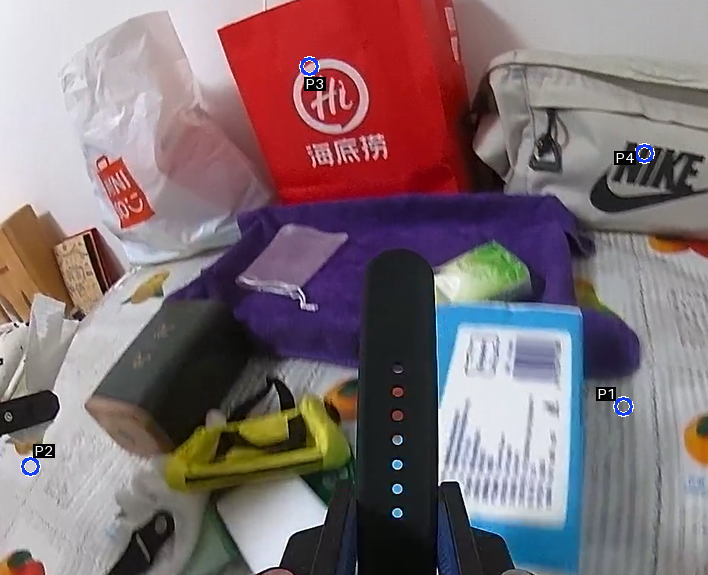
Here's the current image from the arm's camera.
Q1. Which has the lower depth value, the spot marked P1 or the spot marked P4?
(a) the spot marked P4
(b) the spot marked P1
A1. (b) the spot marked P1

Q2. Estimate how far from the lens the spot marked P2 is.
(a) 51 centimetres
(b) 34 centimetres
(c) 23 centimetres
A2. (b) 34 centimetres

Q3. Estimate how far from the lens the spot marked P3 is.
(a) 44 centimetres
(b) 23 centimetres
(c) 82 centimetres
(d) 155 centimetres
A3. (a) 44 centimetres

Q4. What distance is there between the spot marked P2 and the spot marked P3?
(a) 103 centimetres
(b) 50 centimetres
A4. (b) 50 centimetres

